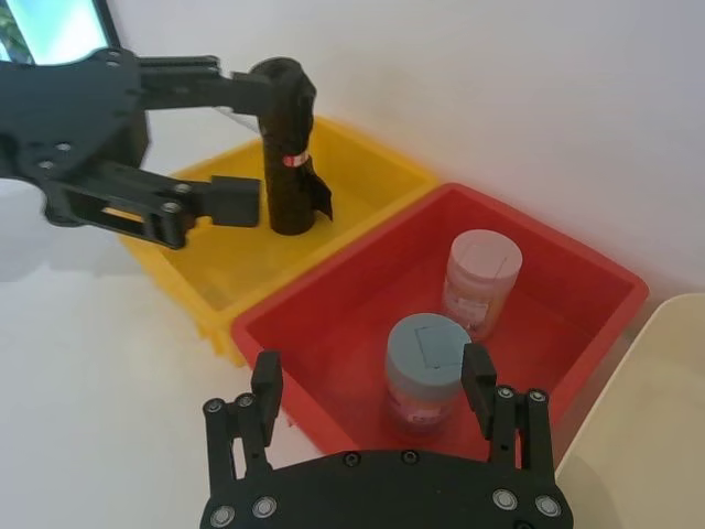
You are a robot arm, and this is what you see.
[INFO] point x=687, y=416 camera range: 30.6 centimeters
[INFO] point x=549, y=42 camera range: 29.6 centimeters
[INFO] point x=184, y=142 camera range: 56.8 centimeters
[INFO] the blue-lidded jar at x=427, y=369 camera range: 23.8 centimeters
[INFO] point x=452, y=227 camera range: 40.1 centimeters
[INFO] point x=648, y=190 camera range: 29.8 centimeters
